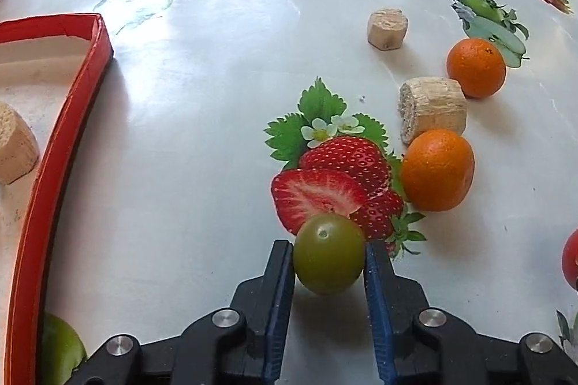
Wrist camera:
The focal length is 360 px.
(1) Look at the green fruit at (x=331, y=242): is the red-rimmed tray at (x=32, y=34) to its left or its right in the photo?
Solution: left
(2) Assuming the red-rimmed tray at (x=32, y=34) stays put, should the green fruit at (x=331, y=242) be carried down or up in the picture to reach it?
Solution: up
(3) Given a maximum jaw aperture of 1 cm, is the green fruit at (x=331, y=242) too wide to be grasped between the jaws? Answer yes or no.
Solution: Yes.
